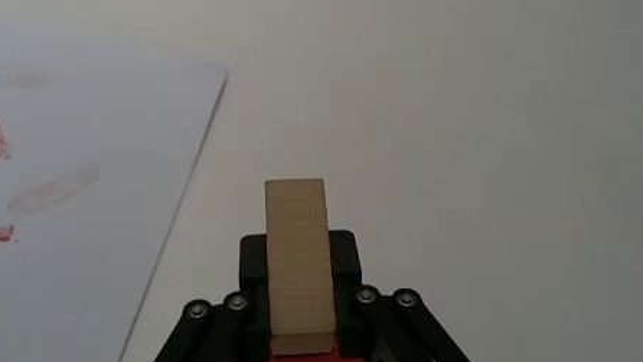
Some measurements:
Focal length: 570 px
1. Can I get the width of the stamp at [297, 263] (centimeters)? No need to be exact. Write numbers in words.
Two centimetres
2. Give me a length estimate for the stamp at [297, 263]. Report lengths in centimeters. No need to be exact. Write numbers in words.
Five centimetres
